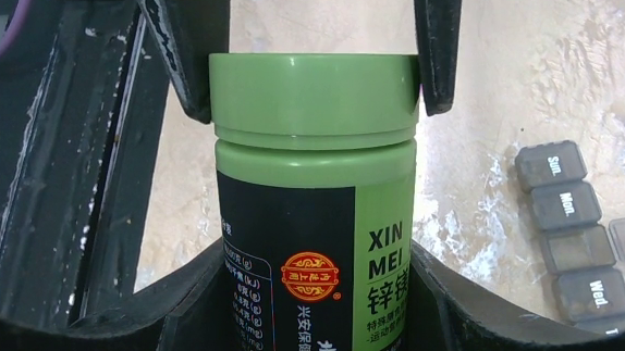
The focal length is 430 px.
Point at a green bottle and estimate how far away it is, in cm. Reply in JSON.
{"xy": [316, 148], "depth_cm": 8.5}
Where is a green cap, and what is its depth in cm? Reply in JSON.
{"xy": [277, 101], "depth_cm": 8.3}
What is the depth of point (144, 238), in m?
0.31
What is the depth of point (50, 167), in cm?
32.4
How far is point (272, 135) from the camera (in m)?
0.09
